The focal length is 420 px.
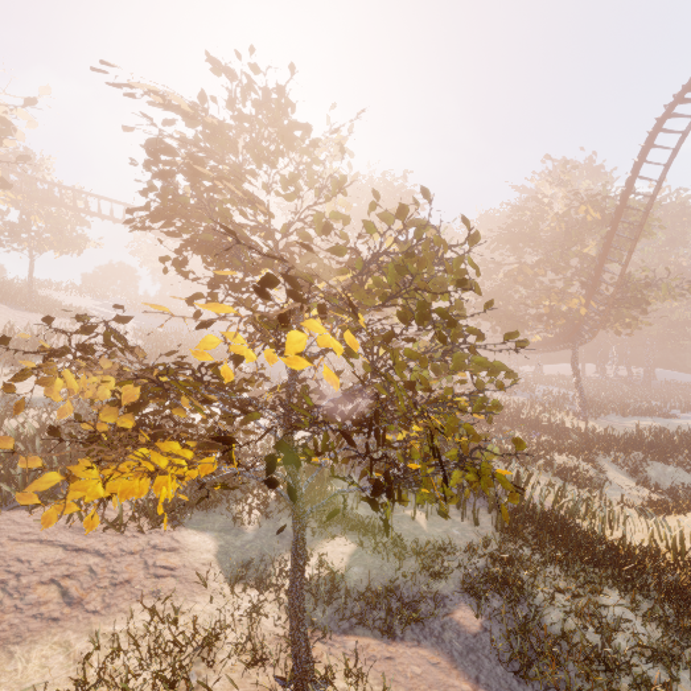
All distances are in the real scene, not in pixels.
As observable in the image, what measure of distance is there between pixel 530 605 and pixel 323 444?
6058 millimetres

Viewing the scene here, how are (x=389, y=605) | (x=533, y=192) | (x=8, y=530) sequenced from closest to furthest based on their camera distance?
1. (x=389, y=605)
2. (x=8, y=530)
3. (x=533, y=192)

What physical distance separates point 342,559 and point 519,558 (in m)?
3.90

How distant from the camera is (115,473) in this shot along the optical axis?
3.71m

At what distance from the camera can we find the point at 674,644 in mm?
7542

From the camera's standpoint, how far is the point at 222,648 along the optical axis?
20.3ft

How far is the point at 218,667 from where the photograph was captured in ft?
20.0

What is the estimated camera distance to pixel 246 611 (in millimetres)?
7157

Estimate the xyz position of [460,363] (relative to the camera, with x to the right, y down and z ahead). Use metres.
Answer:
(1.42, 0.21, 5.38)

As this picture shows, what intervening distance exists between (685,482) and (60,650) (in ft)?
84.5

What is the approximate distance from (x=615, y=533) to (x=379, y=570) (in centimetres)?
1010

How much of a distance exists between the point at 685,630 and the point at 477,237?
8776 mm

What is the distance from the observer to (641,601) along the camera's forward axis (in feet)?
30.3

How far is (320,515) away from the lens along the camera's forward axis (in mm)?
10418

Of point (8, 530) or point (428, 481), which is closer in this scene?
point (428, 481)

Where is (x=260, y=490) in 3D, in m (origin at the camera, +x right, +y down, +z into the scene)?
(-2.27, 3.79, 11.30)

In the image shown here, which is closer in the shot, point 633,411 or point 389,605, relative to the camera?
point 389,605

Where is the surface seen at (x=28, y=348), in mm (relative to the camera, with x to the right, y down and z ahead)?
(-18002, 77, 23193)

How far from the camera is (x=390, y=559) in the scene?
9.33 m

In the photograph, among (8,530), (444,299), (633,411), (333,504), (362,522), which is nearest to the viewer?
(444,299)

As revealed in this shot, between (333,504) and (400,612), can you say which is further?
(333,504)

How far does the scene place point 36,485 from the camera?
347 cm

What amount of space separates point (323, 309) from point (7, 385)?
3.41 metres
